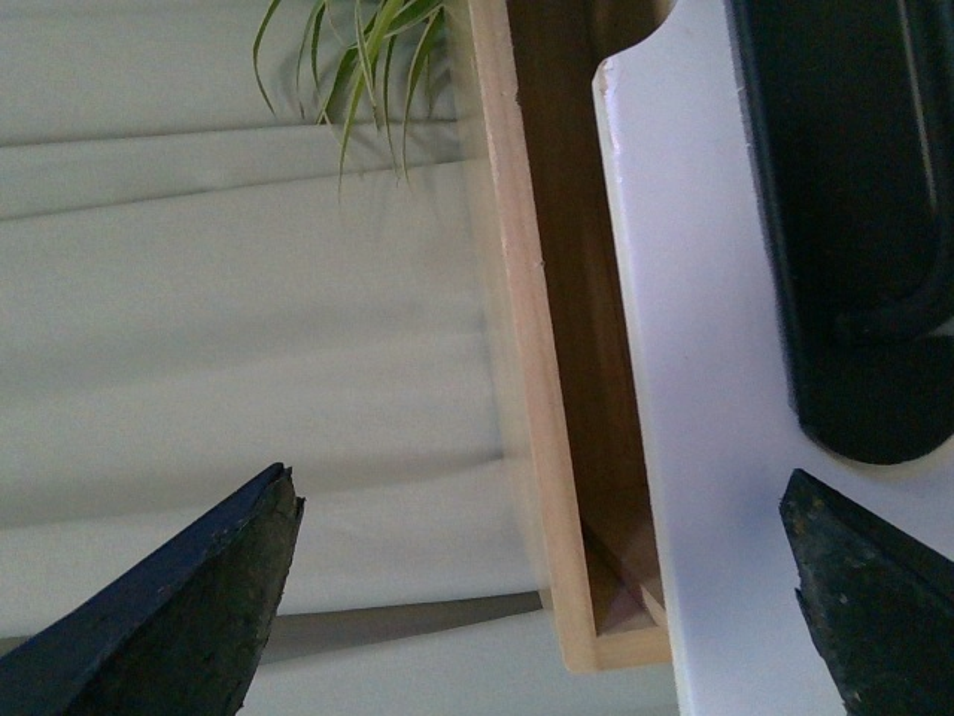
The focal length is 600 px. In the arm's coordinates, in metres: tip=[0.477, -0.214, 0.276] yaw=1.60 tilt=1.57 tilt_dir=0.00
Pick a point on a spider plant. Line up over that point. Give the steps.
Spider plant: at (389, 26)
Going straight down, the gripper lands at: (854, 433)
Offset right in the picture ≈ -0.088 m
Offset up in the picture ≈ -0.383 m (measured parallel to the ground, though from here the point appears above the landing spot)
Picture right, in the arm's axes = (cos(yaw), sin(yaw)) = (cos(1.60), sin(1.60)) = (-0.029, 1.000)
Picture up, in the arm's axes = (-sin(yaw), cos(yaw)) = (-1.000, -0.029)
Move = offset right · picture right + offset up · picture up = -0.088 · (-0.029, 1.000) + (-0.383) · (-1.000, -0.029) = (0.386, -0.077) m
Goal = tip + move = (0.477, -0.214) + (0.386, -0.077) = (0.863, -0.291) m
Distance to move = √(0.386² + (-0.077)²) = 0.394 m
Lined up before the move (within 0.02 m)? 0.394 ≥ 0.02, so no
